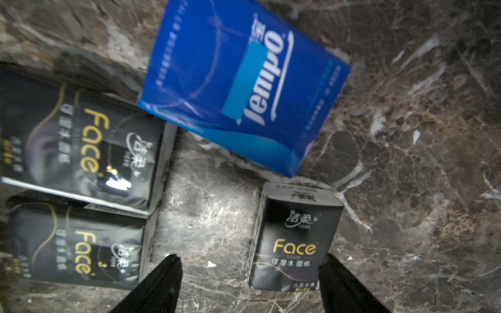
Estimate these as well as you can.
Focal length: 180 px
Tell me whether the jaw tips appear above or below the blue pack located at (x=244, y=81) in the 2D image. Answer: below
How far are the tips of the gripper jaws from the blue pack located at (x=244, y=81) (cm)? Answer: 8.4
